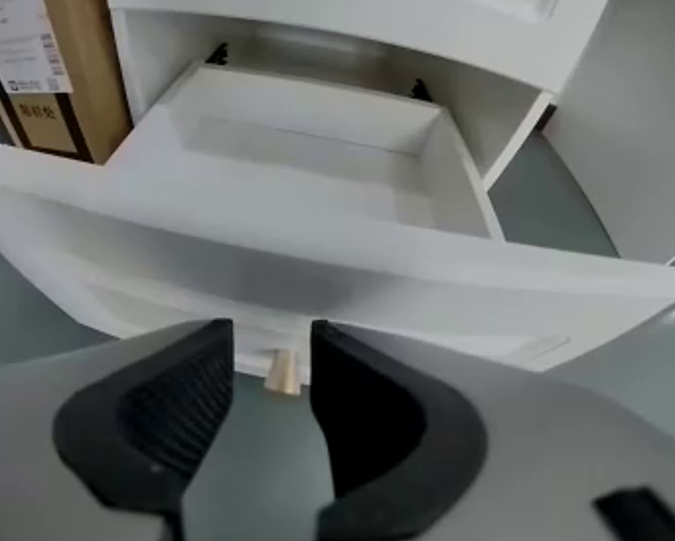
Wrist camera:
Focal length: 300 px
(1) which one is more distant the spot at pixel (508, 74) or the spot at pixel (52, 180)
Solution: spot at pixel (508, 74)
(2) How far is it from the spot at pixel (164, 131) over to the spot at pixel (103, 6) in centimeters? Number only.
Solution: 13.9
(3) Which sits closer to the camera, the spot at pixel (389, 24) or the spot at pixel (164, 131), in this frame?
Solution: spot at pixel (389, 24)
